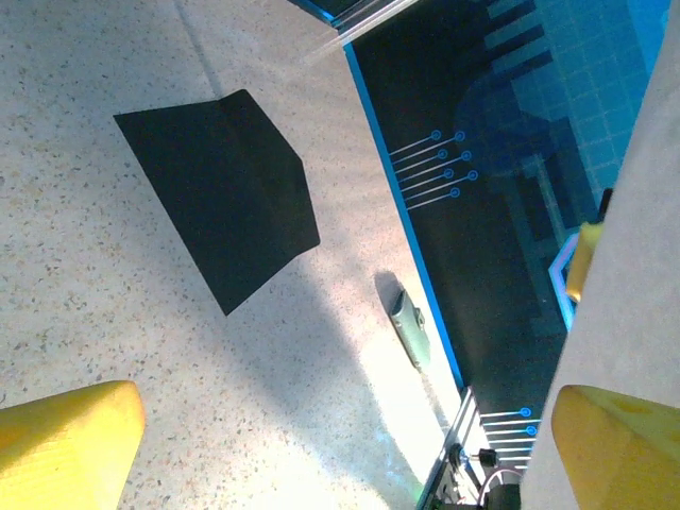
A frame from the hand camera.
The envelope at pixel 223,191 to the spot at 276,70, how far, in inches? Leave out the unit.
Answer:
8.8
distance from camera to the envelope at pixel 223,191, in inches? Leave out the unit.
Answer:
14.9
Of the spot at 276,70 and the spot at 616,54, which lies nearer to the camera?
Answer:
spot at 276,70
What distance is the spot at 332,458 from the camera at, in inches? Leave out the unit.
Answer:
16.0
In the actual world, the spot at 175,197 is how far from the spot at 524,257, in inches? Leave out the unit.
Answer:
23.6
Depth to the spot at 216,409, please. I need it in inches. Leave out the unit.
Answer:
12.2
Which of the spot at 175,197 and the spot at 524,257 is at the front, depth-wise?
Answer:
spot at 175,197
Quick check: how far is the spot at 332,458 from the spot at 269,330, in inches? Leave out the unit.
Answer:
5.7
